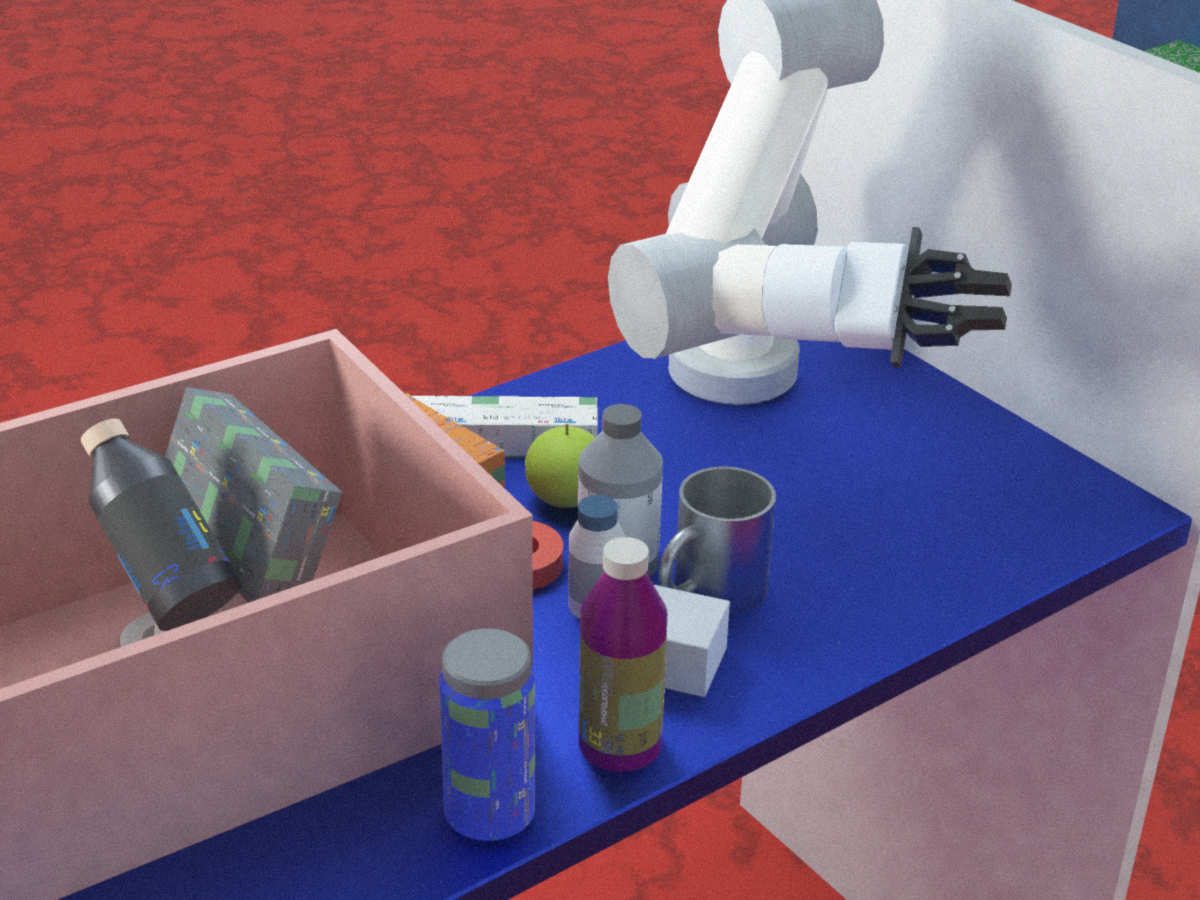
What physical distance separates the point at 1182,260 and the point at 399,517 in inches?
25.87

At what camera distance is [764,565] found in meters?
1.45

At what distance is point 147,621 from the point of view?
4.600 ft

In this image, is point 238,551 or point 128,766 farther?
point 238,551

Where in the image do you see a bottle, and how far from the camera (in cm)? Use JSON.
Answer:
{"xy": [156, 529], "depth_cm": 123.9}

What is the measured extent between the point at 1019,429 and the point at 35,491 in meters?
0.85

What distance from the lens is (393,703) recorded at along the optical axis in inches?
50.46

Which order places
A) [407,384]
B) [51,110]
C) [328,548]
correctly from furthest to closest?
[51,110], [407,384], [328,548]

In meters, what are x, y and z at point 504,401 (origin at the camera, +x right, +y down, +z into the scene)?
(-0.084, -0.043, 1.649)

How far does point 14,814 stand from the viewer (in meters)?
1.15

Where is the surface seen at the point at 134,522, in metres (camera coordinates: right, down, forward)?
(-0.309, 0.048, 1.242)

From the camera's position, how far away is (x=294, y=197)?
376.9 cm

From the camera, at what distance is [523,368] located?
3.22 metres

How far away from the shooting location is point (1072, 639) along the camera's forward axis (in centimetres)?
174.7

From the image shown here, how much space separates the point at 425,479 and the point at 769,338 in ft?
1.51

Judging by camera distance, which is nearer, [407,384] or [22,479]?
[22,479]

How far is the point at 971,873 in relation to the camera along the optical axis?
1989 millimetres

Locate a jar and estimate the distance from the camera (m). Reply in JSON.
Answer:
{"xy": [488, 734], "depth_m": 1.189}

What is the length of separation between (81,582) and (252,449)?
0.24 meters
